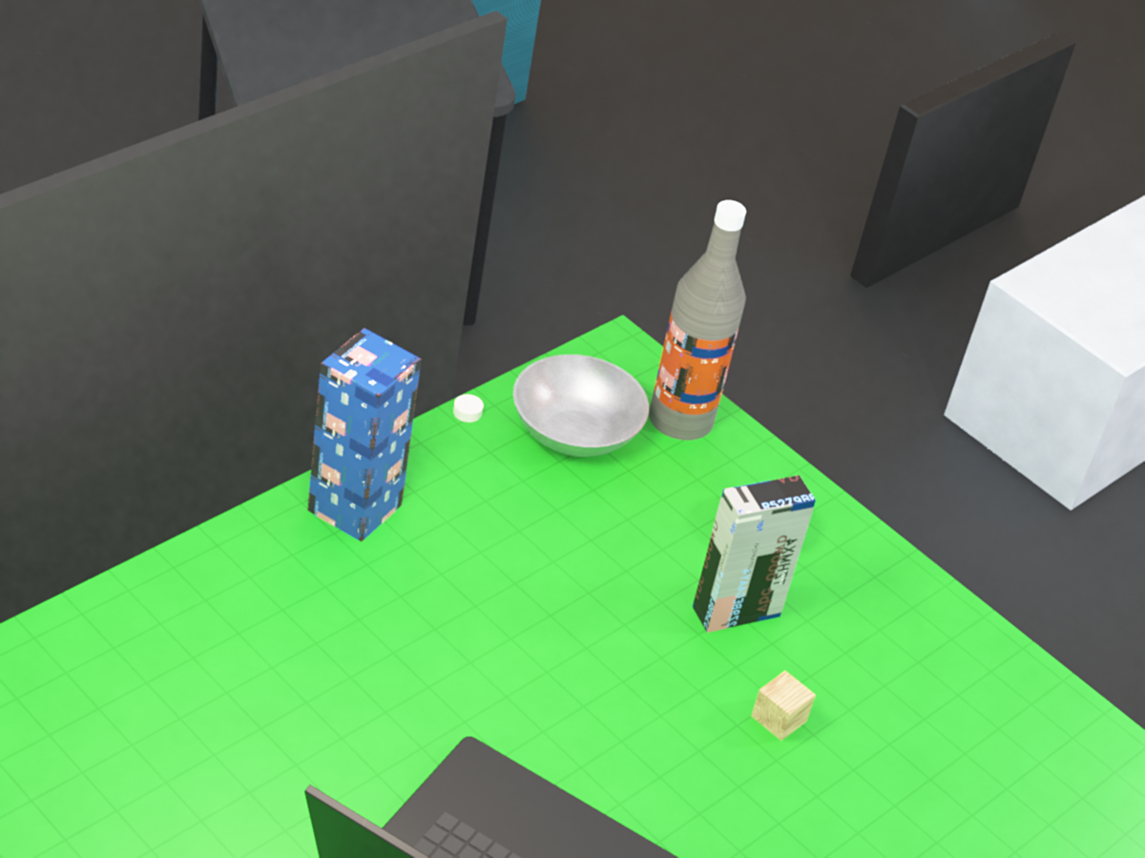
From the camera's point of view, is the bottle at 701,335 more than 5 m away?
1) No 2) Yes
1
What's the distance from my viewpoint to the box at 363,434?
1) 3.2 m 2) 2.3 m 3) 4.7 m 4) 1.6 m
2
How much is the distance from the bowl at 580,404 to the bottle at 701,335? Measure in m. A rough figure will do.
0.2 m
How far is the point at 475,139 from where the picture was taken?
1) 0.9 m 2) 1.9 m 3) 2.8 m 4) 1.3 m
3
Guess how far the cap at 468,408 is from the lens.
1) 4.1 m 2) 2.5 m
2
